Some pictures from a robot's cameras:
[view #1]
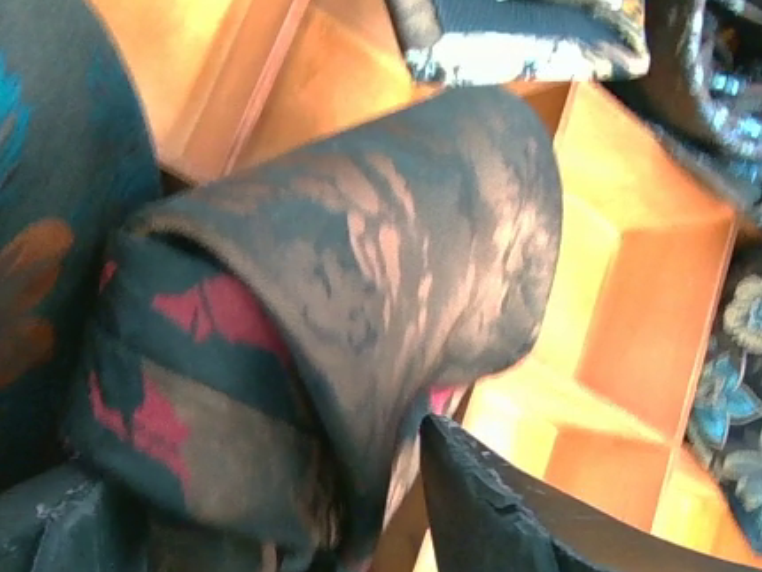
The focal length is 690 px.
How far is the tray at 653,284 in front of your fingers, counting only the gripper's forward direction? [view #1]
approximately 9.6 cm
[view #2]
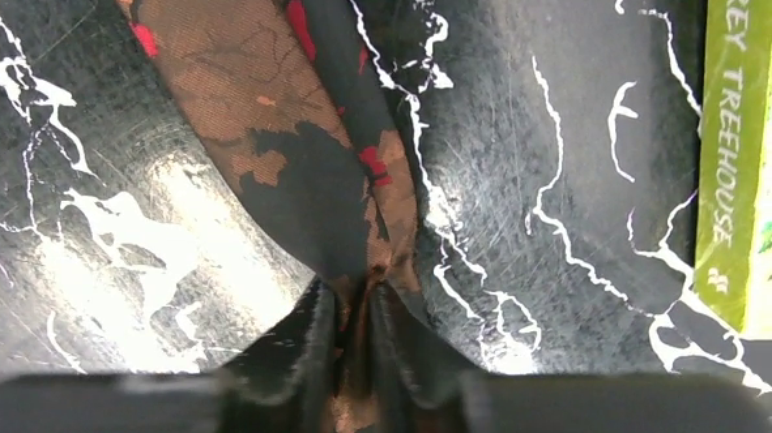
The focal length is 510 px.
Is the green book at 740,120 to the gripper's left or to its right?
right
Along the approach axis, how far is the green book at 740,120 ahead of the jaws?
approximately 1.2 cm
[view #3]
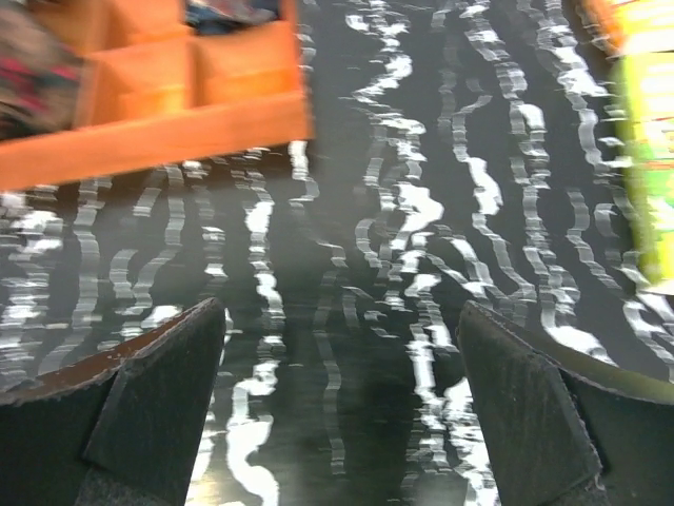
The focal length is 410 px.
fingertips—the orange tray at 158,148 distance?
approximately 26.2 cm
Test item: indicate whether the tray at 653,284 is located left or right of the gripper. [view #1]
right
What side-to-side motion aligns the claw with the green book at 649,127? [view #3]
23.4 cm to the right
